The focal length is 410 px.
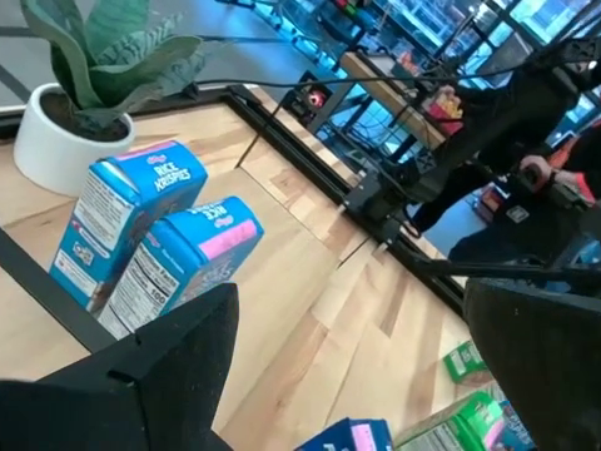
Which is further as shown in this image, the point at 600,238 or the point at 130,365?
the point at 600,238

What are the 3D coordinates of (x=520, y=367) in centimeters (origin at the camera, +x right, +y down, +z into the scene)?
(4.5, 2.9, 8.1)

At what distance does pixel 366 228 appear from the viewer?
0.771 metres

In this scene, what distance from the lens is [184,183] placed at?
0.278 meters

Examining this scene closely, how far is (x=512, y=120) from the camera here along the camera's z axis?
59.9cm

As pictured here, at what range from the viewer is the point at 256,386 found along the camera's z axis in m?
0.402

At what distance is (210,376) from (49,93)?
0.422 meters

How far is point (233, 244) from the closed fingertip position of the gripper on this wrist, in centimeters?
16.7

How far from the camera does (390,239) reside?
76.1 centimetres

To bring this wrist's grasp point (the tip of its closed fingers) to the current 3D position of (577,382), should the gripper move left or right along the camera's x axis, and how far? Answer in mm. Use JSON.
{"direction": "right", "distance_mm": 33}

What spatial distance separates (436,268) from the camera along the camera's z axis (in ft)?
2.529

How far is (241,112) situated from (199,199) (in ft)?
1.238

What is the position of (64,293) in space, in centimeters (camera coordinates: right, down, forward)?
(-9.4, 2.7, 16.3)

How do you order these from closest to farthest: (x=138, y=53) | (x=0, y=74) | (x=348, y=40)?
(x=138, y=53), (x=0, y=74), (x=348, y=40)

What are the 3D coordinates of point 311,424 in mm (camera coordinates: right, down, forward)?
(11, 202, 409)

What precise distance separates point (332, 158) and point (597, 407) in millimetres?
878

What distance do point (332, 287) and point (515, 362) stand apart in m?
0.514

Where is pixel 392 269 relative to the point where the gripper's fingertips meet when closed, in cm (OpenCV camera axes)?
(15.5, 6.1, 62.9)

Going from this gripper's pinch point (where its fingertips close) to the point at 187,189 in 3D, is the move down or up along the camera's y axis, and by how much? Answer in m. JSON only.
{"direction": "up", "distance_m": 0.045}

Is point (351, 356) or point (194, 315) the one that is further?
point (351, 356)

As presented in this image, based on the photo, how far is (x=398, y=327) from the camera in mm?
621

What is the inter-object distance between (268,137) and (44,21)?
0.513 metres

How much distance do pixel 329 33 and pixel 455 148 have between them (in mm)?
3958

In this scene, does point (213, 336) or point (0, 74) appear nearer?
point (213, 336)

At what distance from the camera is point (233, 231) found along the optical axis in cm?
26.8

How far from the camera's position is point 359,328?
565 millimetres

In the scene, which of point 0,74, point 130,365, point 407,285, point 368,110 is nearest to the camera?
point 130,365
